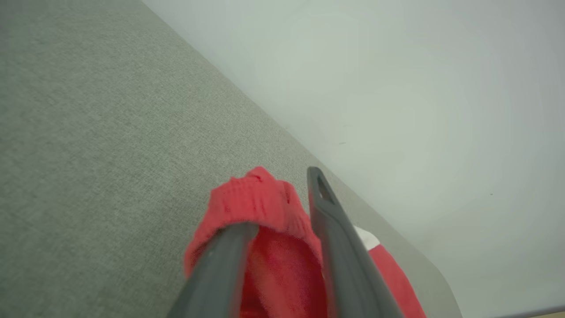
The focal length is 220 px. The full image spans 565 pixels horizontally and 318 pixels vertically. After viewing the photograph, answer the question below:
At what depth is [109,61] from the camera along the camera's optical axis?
178 millimetres

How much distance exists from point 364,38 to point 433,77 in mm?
159

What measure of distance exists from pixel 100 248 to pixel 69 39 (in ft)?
0.568

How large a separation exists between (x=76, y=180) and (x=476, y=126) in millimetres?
640

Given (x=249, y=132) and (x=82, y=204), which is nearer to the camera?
(x=82, y=204)

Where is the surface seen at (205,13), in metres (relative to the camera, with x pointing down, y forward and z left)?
(-0.296, 0.399, 0.150)

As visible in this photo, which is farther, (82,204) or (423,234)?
(423,234)

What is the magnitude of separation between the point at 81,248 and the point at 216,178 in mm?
102

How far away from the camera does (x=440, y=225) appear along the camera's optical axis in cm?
62.9

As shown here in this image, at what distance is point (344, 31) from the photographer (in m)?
0.388

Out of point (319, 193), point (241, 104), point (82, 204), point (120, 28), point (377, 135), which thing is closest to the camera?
point (319, 193)

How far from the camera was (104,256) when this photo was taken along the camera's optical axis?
11.3cm

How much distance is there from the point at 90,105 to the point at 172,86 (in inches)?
3.28

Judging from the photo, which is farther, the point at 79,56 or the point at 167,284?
the point at 79,56

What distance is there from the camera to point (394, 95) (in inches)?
17.36

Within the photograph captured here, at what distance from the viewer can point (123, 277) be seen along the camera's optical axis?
11.4 centimetres

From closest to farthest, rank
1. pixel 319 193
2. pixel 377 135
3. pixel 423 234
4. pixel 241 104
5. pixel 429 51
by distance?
1. pixel 319 193
2. pixel 241 104
3. pixel 429 51
4. pixel 377 135
5. pixel 423 234

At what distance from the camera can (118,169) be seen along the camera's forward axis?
13.9 cm

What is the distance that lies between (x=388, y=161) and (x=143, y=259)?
54.3 centimetres

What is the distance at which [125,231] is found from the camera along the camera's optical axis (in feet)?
0.410

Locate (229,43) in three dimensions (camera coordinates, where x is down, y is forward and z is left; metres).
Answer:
(-0.254, 0.427, 0.108)

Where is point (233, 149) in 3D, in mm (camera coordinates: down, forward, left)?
(-20, 228, 53)

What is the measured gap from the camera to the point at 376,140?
1.662 ft
